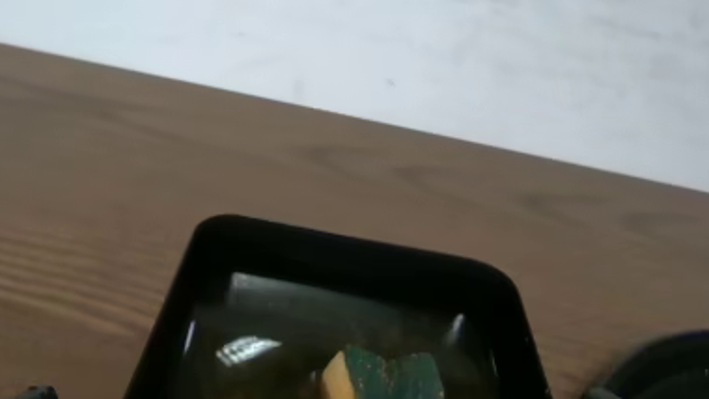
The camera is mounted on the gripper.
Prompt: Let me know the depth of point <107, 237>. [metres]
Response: about 0.373 m

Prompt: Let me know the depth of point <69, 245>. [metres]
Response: about 0.358 m

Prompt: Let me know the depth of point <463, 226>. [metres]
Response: about 0.480 m

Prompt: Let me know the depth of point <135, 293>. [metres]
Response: about 0.337 m

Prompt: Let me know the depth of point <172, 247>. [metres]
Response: about 0.380 m

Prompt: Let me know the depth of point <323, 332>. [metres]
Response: about 0.339 m

